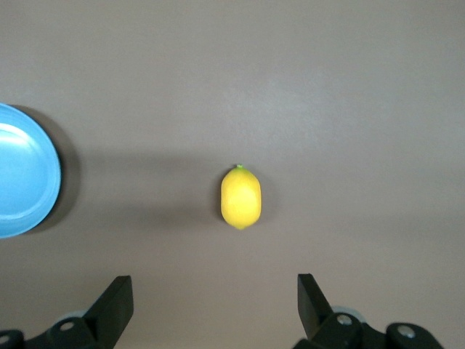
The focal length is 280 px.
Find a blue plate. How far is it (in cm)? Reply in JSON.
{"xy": [30, 163], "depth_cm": 41.1}
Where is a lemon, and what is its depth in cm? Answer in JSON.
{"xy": [241, 193], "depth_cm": 38.1}
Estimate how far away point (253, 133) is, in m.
0.427
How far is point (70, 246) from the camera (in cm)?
44.0
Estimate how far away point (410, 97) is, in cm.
42.8
